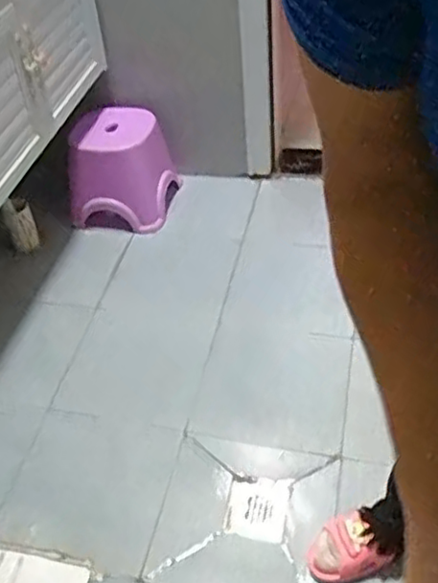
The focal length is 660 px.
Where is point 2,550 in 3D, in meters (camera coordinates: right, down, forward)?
(-0.390, 0.467, 1.169)

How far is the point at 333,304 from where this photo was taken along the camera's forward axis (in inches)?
61.61

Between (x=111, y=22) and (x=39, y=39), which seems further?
(x=111, y=22)

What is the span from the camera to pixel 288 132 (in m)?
2.079

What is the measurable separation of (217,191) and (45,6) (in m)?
0.772

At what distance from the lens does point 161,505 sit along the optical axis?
4.008 feet

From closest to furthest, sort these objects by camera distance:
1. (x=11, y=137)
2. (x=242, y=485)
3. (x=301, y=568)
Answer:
(x=301, y=568)
(x=242, y=485)
(x=11, y=137)

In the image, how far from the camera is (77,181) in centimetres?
173.1

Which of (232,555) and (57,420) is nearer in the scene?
(232,555)

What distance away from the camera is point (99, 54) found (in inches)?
68.93

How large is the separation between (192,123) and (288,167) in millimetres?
331

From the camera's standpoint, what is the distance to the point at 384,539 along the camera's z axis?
3.560 feet

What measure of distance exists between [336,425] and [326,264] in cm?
46.2

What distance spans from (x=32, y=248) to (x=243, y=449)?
2.750 ft

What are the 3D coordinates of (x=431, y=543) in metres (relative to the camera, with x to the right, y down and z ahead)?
(0.118, 0.141, 0.387)

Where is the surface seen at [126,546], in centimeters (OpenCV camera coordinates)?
(-16.4, 45.2, 117.3)

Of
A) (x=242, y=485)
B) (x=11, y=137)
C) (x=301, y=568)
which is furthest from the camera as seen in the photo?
(x=11, y=137)

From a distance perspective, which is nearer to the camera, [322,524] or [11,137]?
[322,524]

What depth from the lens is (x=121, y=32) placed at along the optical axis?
5.966 feet

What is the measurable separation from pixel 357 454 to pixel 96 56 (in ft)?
3.951

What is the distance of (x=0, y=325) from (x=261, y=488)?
0.841 m

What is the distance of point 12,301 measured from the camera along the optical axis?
173.5cm

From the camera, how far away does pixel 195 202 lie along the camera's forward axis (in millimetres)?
2005
